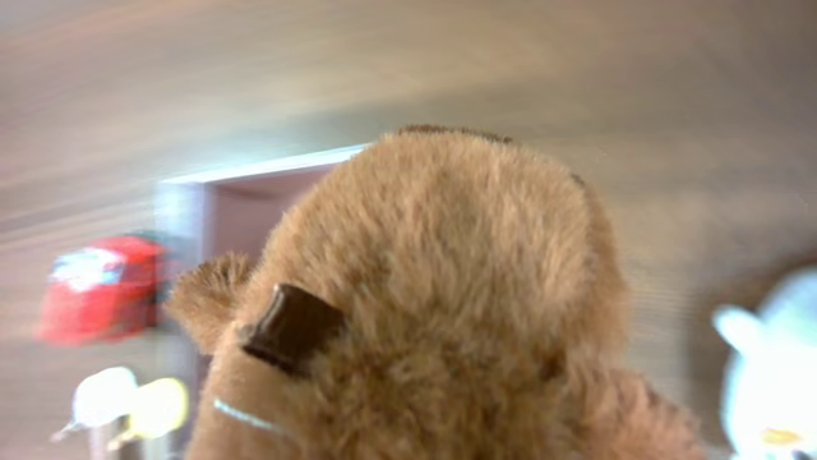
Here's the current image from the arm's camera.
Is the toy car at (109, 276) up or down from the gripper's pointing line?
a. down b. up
a. down
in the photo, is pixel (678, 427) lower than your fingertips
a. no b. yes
b. yes
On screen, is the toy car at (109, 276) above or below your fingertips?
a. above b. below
a. above
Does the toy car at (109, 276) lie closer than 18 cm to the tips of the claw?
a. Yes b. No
b. No
